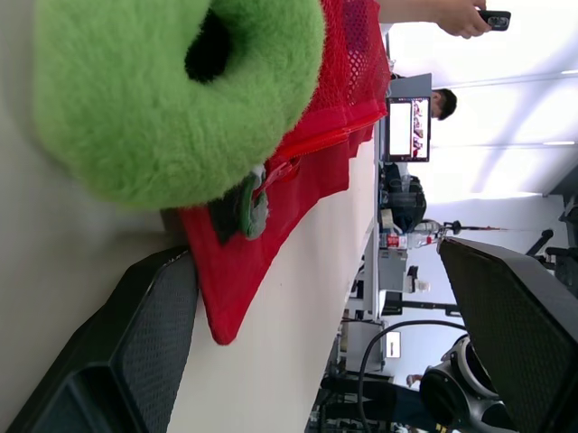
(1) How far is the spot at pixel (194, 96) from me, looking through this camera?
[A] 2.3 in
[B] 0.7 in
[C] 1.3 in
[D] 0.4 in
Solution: A
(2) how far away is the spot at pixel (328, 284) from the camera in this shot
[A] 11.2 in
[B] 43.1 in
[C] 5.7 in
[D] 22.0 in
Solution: A
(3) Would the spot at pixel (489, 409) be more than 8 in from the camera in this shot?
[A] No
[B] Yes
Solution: B
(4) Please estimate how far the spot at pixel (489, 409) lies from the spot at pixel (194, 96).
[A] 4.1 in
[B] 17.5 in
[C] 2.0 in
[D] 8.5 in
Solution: B
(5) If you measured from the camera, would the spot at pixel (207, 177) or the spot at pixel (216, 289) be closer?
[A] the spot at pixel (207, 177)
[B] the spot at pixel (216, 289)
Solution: A
